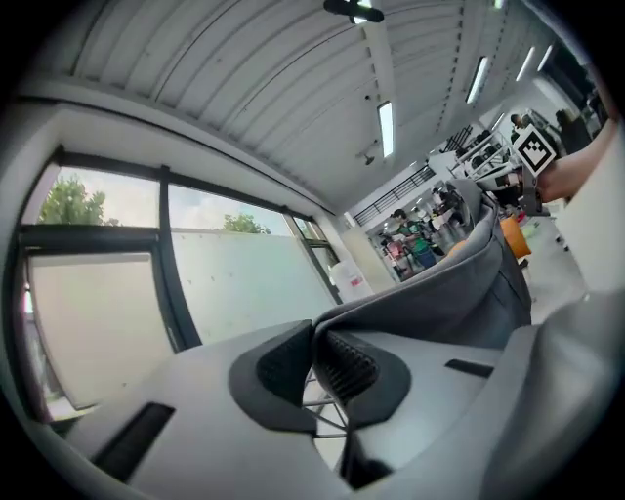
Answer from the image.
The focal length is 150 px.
[request] Along the viewing direction, how far away is the surface at (x=222, y=221)? Measure in cm. Roughly is fine. Format: JSON
[reply] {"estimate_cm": 119}
[request] What's the distance to the surface at (x=416, y=149) from the camera position? Measure in cm. Roughly is fine. Format: JSON
[reply] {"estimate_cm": 302}
[request] What's the camera depth reading for the surface at (x=391, y=170)? Measure in cm. Roughly is fine. Format: JSON
[reply] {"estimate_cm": 342}
[request] How far does the camera sit from the surface at (x=233, y=254)? Measure in cm. Roughly is fine. Format: JSON
[reply] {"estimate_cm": 112}
[request] Check: the surface at (x=345, y=116) nearer than 400 cm to camera? Format: JSON
[reply] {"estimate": true}
